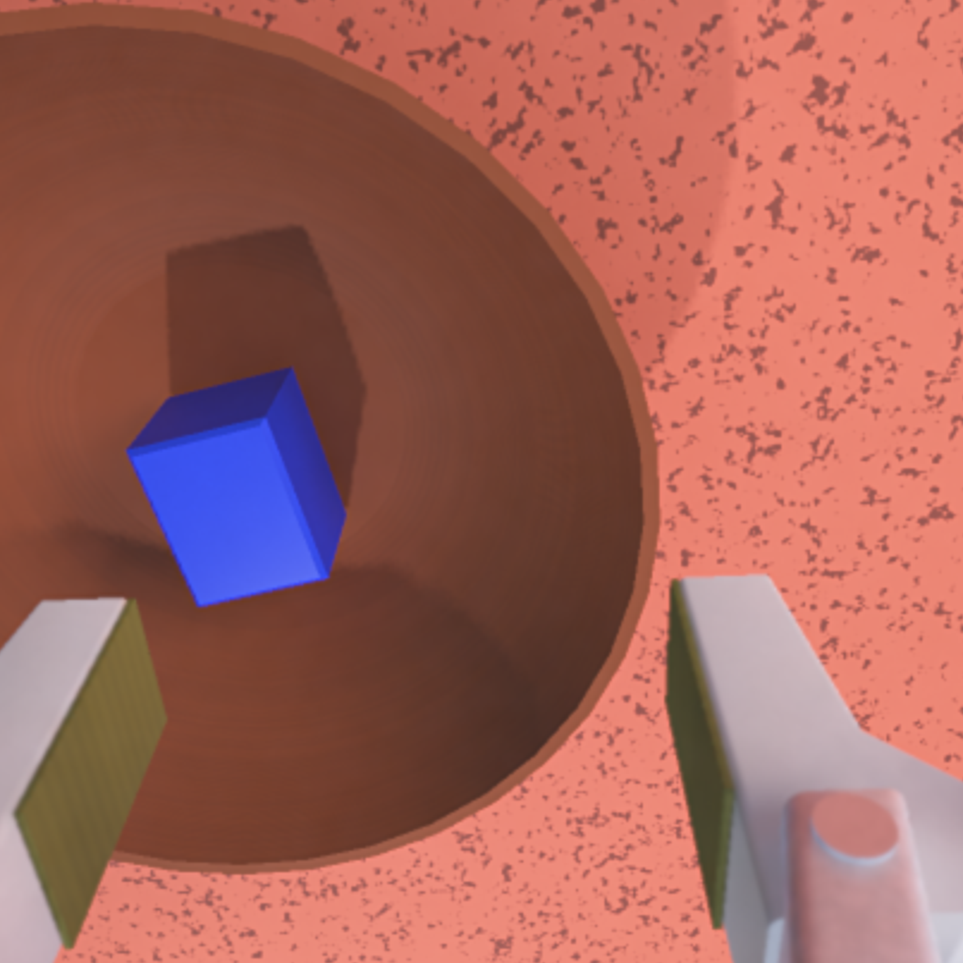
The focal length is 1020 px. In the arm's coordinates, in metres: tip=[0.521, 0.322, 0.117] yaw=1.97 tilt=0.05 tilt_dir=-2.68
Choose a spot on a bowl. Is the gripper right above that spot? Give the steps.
Bowl: at (118, 278)
Where the gripper would land: (461, 272)
Error right in the picture ≈ -0.071 m
Error up in the picture ≈ -0.001 m
Picture right, in the arm's axes = (cos(yaw), sin(yaw)) = (cos(1.97), sin(1.97)) = (-0.389, 0.921)
Picture up, in the arm's axes = (-sin(yaw), cos(yaw)) = (-0.921, -0.389)
Move = error right * picture right + error up * picture up = -0.071 * (-0.389, 0.921) + (-0.001) * (-0.921, -0.389) = (0.029, -0.065) m
Target = tip + move = (0.521, 0.322) + (0.029, -0.065) = (0.550, 0.257) m
Length of the move = sqrt(0.029^2 + (-0.065)^2) = 0.071 m
Lined up (within 0.02 m)? 0.071 >= 0.02, so no
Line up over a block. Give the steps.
Block: at (240, 488)
Where the gripper would land: (461, 272)
Error right in the picture ≈ -0.045 m
Error up in the picture ≈ -0.036 m
Picture right, in the arm's axes = (cos(yaw), sin(yaw)) = (cos(1.97), sin(1.97)) = (-0.389, 0.921)
Picture up, in the arm's axes = (-sin(yaw), cos(yaw)) = (-0.921, -0.389)
Move = error right * picture right + error up * picture up = -0.045 * (-0.389, 0.921) + (-0.036) * (-0.921, -0.389) = (0.051, -0.027) m
Target = tip + move = (0.521, 0.322) + (0.051, -0.027) = (0.572, 0.295) m
Length of the move = sqrt(0.051^2 + (-0.027)^2) = 0.058 m
Lined up already (within 0.02 m)? 0.058 >= 0.02, so no
